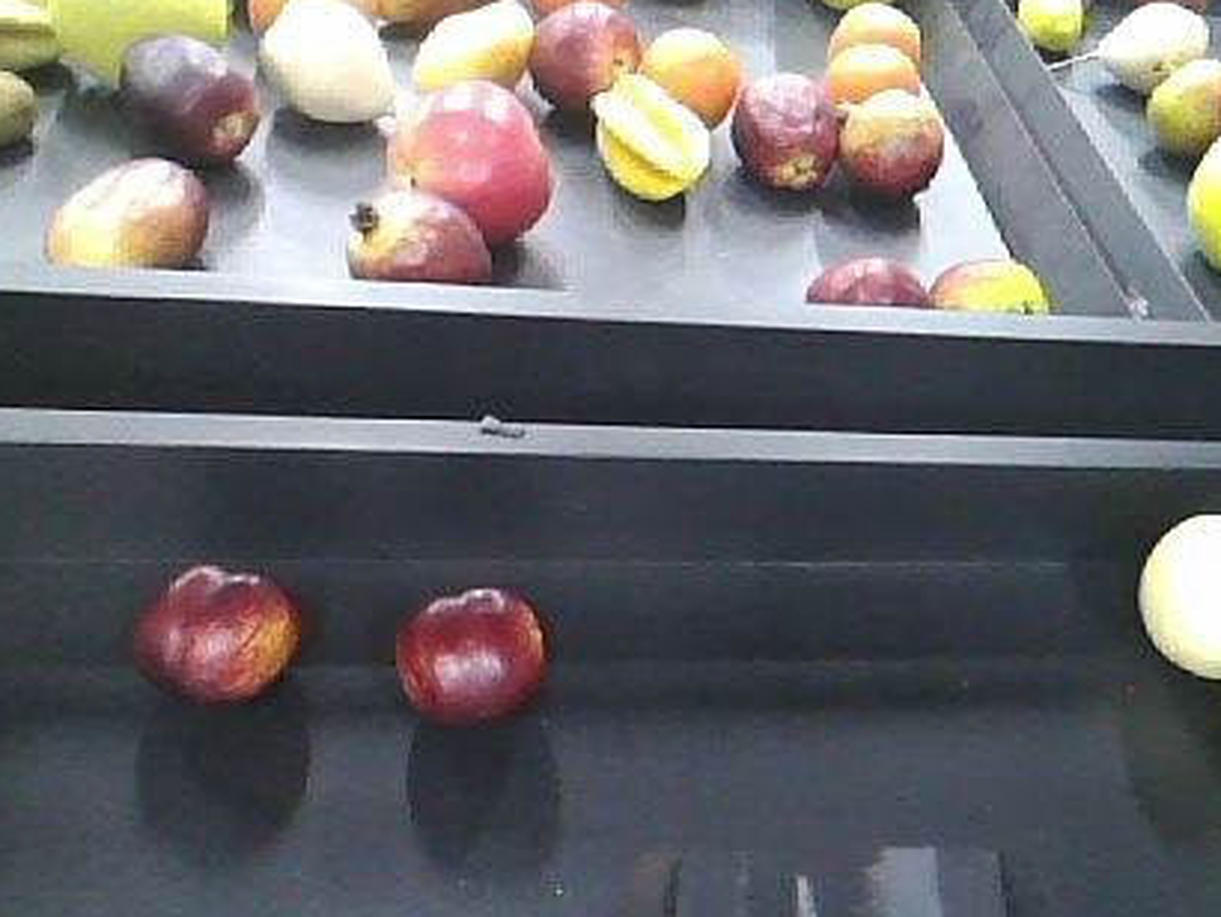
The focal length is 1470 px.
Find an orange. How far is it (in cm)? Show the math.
Location: (683, 61)
Opposite edges: (657, 38), (734, 98)
Apparent size = sqrt((734 - 657)^2 + (98 - 38)^2) = 98 px
Real size ≈ 6.7 cm
Depth = focal length * real size / apparent size = 1470 * 6.7 / 98 = 100.5 cm
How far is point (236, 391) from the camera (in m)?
0.757
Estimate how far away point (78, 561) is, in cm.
67.7
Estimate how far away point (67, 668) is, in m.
0.633
